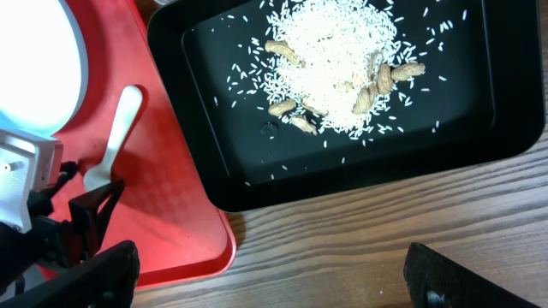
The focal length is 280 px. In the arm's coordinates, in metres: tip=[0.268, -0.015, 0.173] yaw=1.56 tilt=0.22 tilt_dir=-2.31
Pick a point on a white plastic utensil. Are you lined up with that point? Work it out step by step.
White plastic utensil: at (98, 174)
Spot straight below the gripper: (303, 137)
Offset right in the picture ≈ -0.234 m
Offset up in the picture ≈ -0.055 m
Picture right, in the arm's axes = (cos(yaw), sin(yaw)) = (cos(1.56), sin(1.56)) = (0.011, 1.000)
Picture up, in the arm's axes = (-sin(yaw), cos(yaw)) = (-1.000, 0.011)
Move = offset right * picture right + offset up * picture up = -0.234 * (0.011, 1.000) + (-0.055) * (-1.000, 0.011) = (0.052, -0.235) m
New position = tip + move = (0.268, -0.015) + (0.052, -0.235) = (0.320, -0.250) m
Length of the move = sqrt(0.052^2 + (-0.235)^2) = 0.241 m
Lined up (within 0.02 m)? 0.241 >= 0.02, so no
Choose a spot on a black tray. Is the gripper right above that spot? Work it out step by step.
Black tray: at (485, 105)
Spot straight below the gripper: (303, 137)
Offset right in the picture ≈ 0.151 m
Offset up in the picture ≈ 0.035 m
Picture right, in the arm's axes = (cos(yaw), sin(yaw)) = (cos(1.56), sin(1.56)) = (0.011, 1.000)
Picture up, in the arm's axes = (-sin(yaw), cos(yaw)) = (-1.000, 0.011)
Move = offset right * picture right + offset up * picture up = 0.151 * (0.011, 1.000) + 0.035 * (-1.000, 0.011) = (-0.033, 0.151) m
New position = tip + move = (0.268, -0.015) + (-0.033, 0.151) = (0.235, 0.136) m
Length of the move = sqrt((-0.033)^2 + 0.151^2) = 0.155 m
Lined up (within 0.02 m)? 0.155 >= 0.02, so no
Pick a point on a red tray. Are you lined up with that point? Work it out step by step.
Red tray: at (166, 217)
Spot straight below the gripper: (303, 137)
Offset right in the picture ≈ -0.156 m
Offset up in the picture ≈ -0.104 m
Picture right, in the arm's axes = (cos(yaw), sin(yaw)) = (cos(1.56), sin(1.56)) = (0.011, 1.000)
Picture up, in the arm's axes = (-sin(yaw), cos(yaw)) = (-1.000, 0.011)
Move = offset right * picture right + offset up * picture up = -0.156 * (0.011, 1.000) + (-0.104) * (-1.000, 0.011) = (0.102, -0.157) m
New position = tip + move = (0.268, -0.015) + (0.102, -0.157) = (0.370, -0.172) m
Length of the move = sqrt(0.102^2 + (-0.157)^2) = 0.187 m
Lined up (within 0.02 m)? 0.187 >= 0.02, so no
